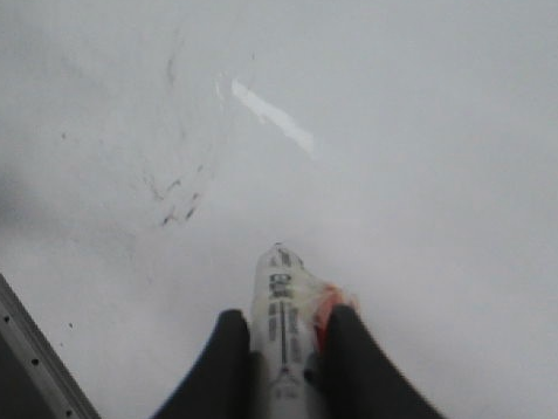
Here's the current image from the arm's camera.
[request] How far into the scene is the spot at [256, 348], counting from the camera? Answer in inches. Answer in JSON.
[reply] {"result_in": 4.3}
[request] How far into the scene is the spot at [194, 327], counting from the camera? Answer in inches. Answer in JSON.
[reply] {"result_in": 9.3}
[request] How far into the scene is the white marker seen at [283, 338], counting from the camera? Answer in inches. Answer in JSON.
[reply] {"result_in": 4.3}
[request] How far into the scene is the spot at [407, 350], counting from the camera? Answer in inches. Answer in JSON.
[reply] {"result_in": 7.4}
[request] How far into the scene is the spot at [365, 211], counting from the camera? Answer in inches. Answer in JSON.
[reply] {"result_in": 7.8}
